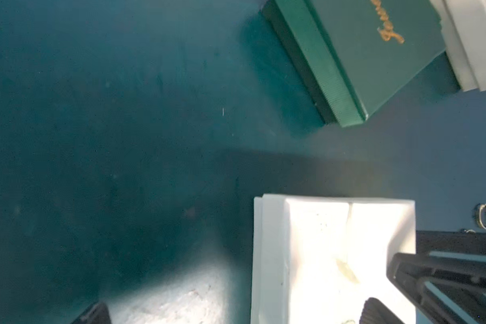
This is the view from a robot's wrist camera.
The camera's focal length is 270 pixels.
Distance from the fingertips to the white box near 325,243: 2.2 inches.
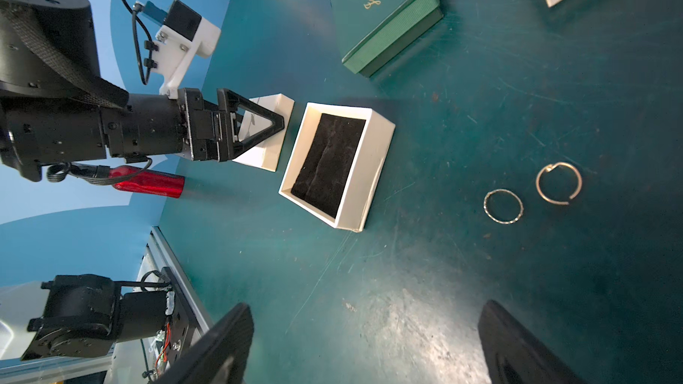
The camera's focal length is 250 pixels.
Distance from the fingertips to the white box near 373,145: 4.9 inches.
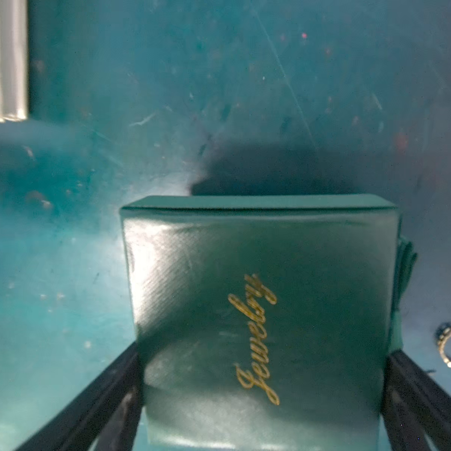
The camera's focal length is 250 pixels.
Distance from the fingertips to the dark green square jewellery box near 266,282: 1.4 inches.
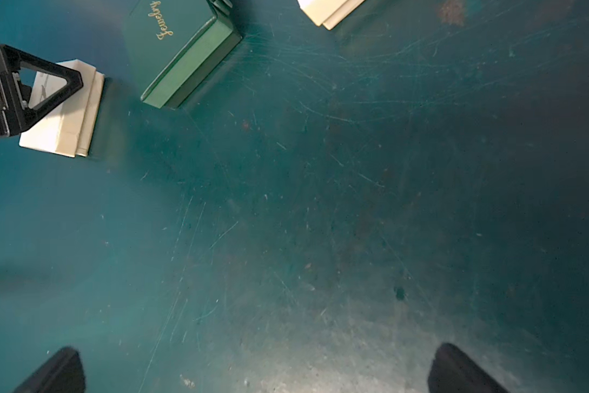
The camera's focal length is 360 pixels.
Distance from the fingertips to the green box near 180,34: 8.8 inches.
